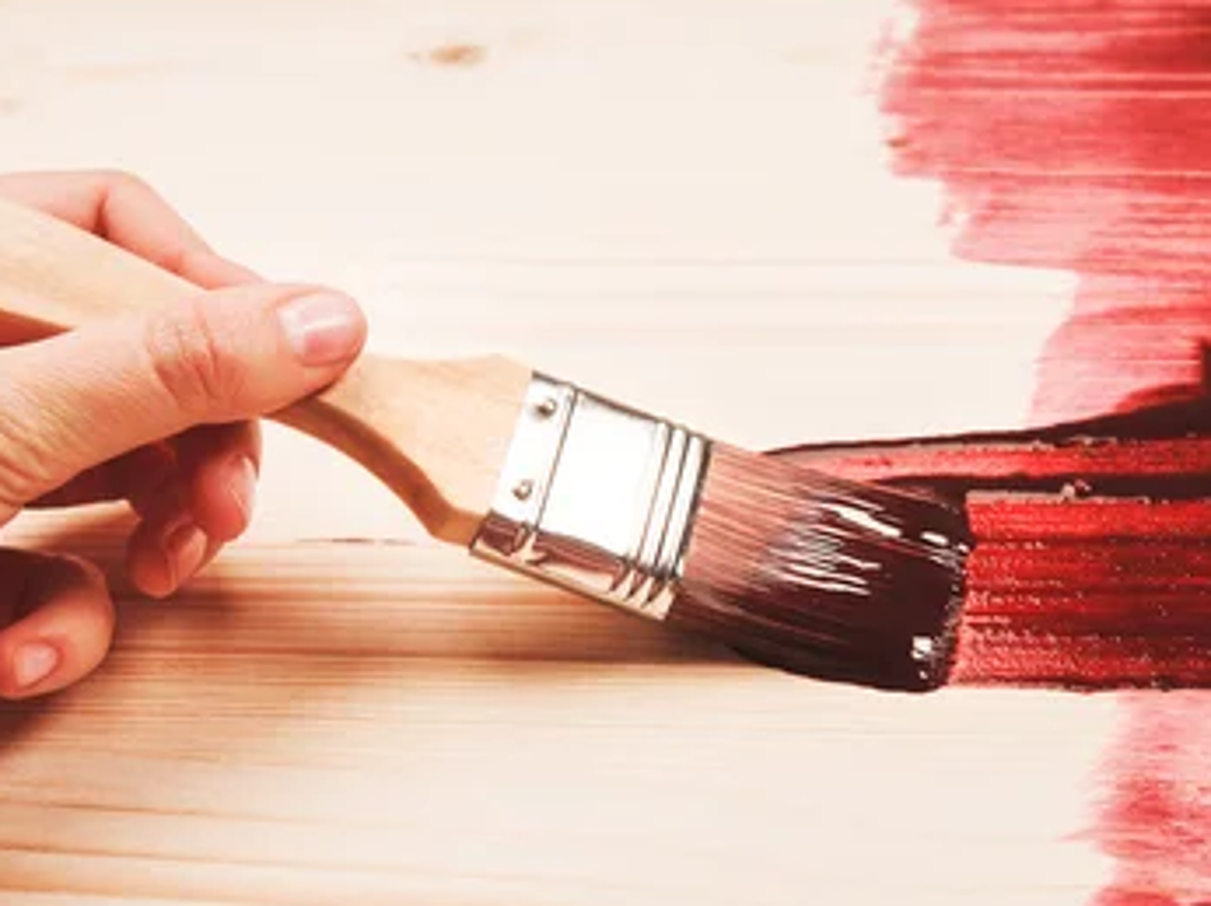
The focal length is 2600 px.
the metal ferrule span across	0.04 m.
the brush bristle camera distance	0.41 m.
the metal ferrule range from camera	0.40 m.
